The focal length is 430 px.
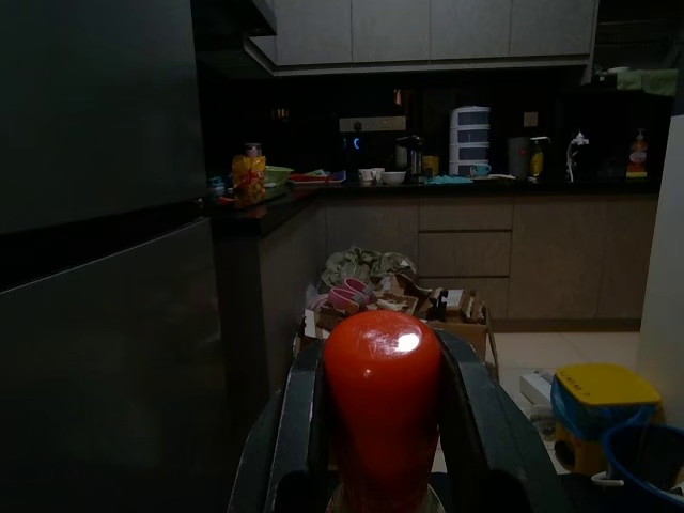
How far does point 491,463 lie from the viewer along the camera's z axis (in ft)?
0.218

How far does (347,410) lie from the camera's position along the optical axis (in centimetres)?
8.6

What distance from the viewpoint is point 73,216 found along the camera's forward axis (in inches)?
18.47

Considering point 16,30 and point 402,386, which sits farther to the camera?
point 16,30

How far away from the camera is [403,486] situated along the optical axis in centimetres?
9.3

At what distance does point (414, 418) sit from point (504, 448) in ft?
0.068

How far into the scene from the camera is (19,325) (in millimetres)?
389

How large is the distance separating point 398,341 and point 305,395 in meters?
0.022

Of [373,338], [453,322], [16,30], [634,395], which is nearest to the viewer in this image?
[373,338]

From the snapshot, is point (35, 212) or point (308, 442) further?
point (35, 212)

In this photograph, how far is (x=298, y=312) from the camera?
5.112 feet

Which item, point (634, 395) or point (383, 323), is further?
point (634, 395)

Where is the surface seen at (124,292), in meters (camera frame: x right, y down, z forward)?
(-0.283, 0.053, 0.557)

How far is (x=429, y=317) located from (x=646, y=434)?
79.9cm

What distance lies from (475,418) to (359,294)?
54.76 inches

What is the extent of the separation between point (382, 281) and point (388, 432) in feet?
6.038

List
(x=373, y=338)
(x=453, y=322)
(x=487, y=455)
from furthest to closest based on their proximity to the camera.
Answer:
(x=453, y=322) > (x=373, y=338) > (x=487, y=455)

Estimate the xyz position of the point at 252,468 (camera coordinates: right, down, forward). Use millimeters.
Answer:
(-15, 35, 69)

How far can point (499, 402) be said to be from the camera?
0.251 ft

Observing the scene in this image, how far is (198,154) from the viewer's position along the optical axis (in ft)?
2.585

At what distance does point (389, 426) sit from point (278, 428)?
24 mm

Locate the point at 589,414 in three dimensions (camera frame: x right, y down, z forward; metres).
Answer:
(0.695, 0.460, 1.213)

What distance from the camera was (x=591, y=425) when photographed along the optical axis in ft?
4.003
